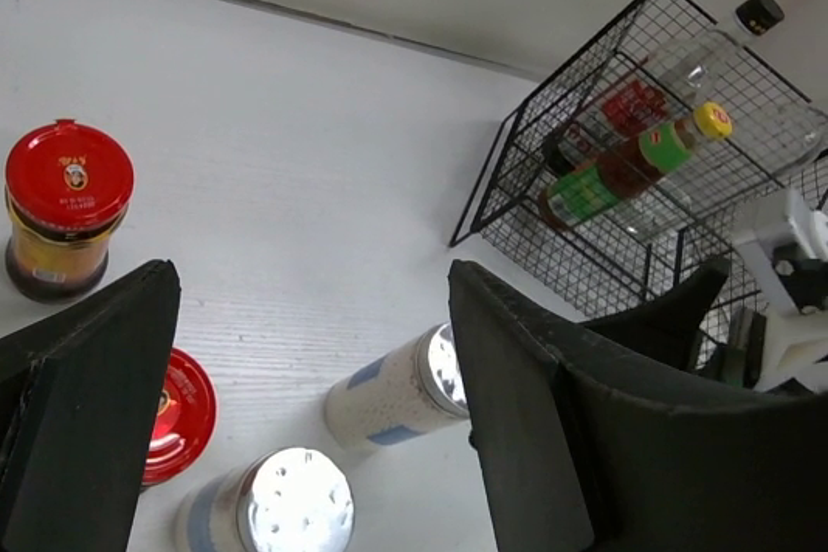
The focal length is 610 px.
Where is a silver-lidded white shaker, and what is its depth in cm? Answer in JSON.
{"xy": [410, 394], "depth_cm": 36.6}
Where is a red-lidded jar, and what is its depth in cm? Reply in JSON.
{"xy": [69, 174], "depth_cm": 32.6}
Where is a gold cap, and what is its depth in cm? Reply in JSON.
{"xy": [712, 120], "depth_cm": 49.0}
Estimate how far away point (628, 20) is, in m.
0.579
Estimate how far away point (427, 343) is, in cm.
36.1
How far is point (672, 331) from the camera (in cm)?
32.1
